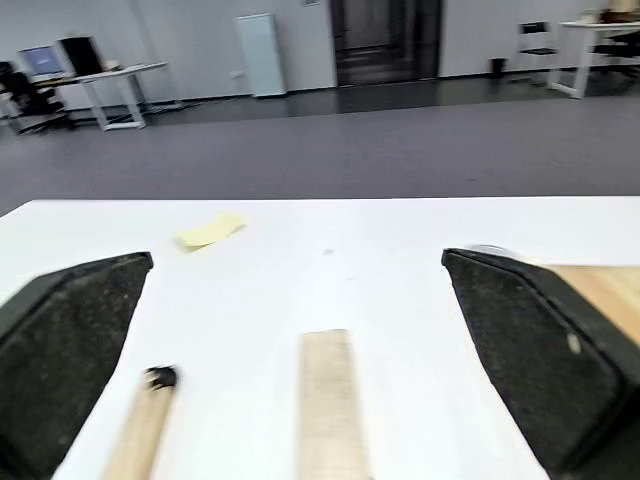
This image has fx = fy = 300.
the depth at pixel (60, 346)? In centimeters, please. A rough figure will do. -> 6
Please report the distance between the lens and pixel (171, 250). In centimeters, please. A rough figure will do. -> 40
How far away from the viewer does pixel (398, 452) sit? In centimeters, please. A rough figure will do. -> 18
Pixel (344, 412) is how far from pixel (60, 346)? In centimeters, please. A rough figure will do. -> 18
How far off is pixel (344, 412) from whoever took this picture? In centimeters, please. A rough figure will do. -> 20
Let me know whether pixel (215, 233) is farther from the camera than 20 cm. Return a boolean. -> True
